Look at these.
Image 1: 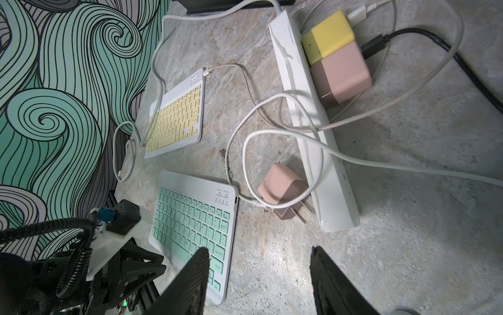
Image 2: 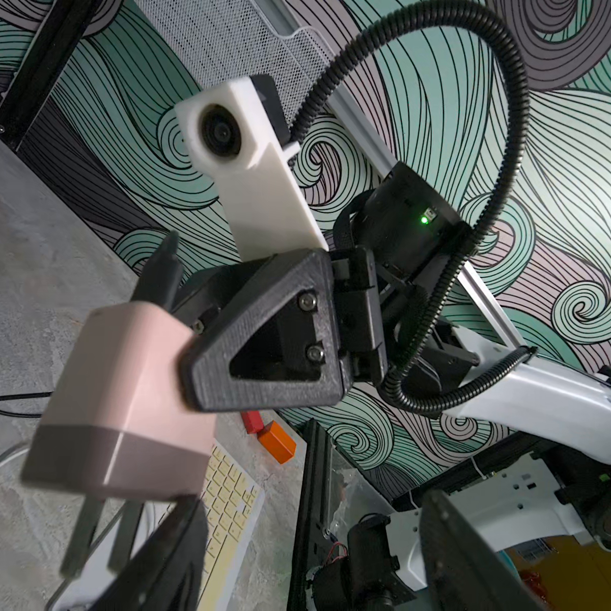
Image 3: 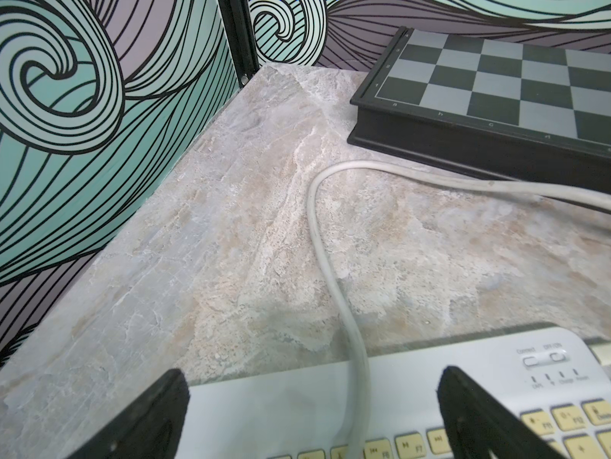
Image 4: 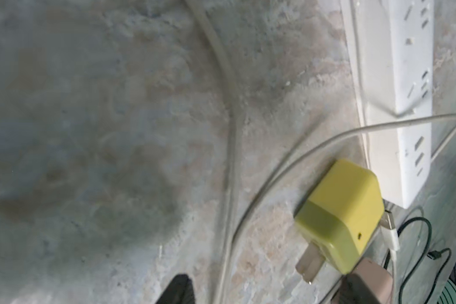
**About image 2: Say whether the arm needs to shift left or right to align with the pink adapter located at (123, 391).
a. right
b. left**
b

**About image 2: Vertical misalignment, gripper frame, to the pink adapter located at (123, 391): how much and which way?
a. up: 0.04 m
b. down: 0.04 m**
a

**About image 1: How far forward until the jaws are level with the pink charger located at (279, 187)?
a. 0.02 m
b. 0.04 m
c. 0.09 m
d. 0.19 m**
c

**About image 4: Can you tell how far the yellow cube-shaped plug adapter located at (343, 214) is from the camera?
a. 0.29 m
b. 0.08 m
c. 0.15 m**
c

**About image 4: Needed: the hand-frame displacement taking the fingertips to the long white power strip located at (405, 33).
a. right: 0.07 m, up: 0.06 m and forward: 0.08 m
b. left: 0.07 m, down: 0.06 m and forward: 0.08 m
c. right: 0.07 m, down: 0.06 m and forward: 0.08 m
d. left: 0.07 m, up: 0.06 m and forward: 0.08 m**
a

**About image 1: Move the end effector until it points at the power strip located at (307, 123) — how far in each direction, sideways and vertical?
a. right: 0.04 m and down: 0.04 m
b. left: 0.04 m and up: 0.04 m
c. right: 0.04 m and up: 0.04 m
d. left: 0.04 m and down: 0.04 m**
c

